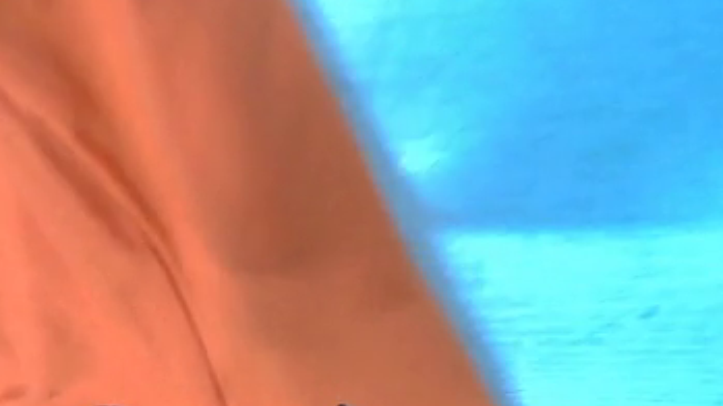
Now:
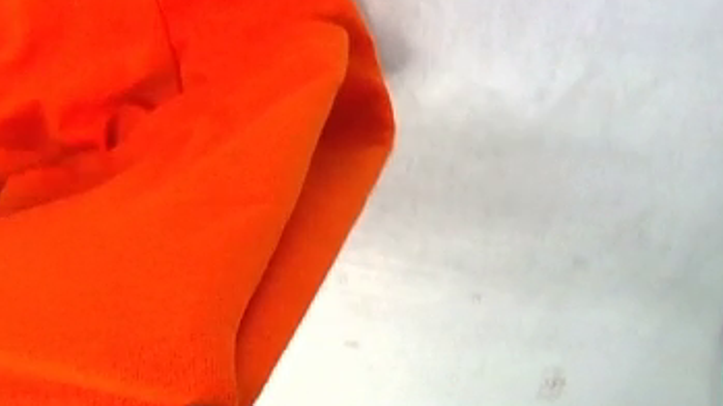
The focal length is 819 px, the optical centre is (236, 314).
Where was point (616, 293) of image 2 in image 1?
out of view
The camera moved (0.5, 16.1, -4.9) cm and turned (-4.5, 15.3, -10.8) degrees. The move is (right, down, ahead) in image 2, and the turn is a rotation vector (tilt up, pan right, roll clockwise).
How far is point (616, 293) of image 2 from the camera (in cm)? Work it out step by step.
Same point in image 1: out of view, so can't triangulate
Estimated depth: about 31.6 cm
